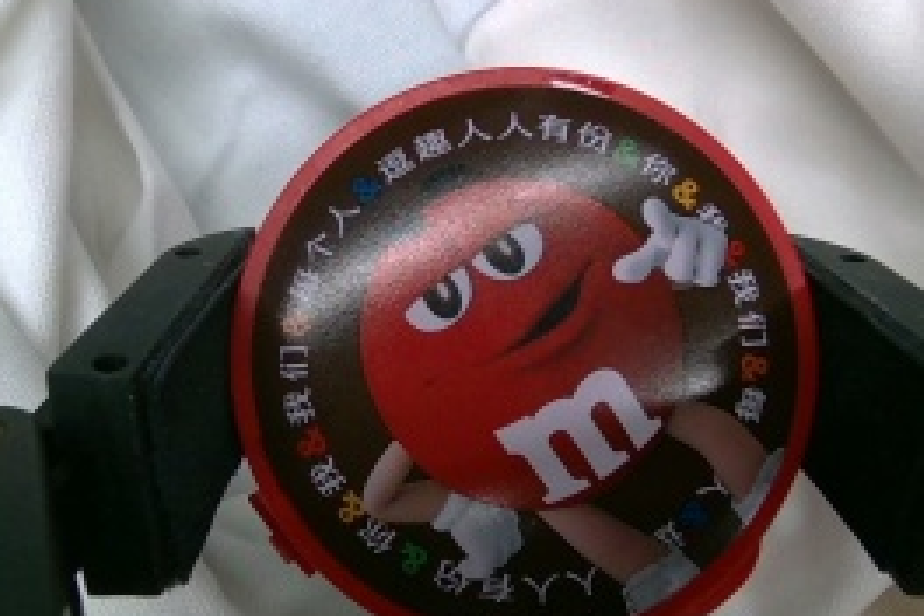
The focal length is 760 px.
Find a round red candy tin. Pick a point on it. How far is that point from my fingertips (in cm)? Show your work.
Where the fingertips would meet: at (527, 334), depth ≈ 11.4 cm
Round red candy tin: at (526, 351), depth ≈ 8.0 cm
Forward = object depth - fingertip depth = 8.0 - 11.4 = -3.4 cm
Right of the fingertips ≈ -0.3 cm
Down from the fingertips ≈ 0.0 cm
Straight-line distance = √(forward² + right² + down²) = √((-3.4)² + (-0.3)² + 0.0²) = 3.4 cm
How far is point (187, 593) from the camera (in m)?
0.108
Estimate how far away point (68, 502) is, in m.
0.070
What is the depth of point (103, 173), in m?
0.154
